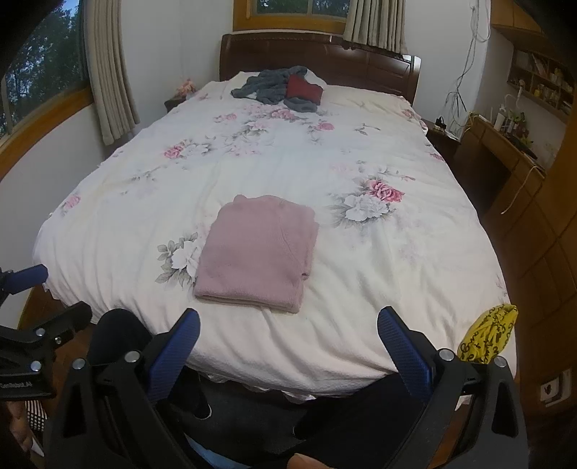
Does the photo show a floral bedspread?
yes
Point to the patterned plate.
I can't see the patterned plate here.
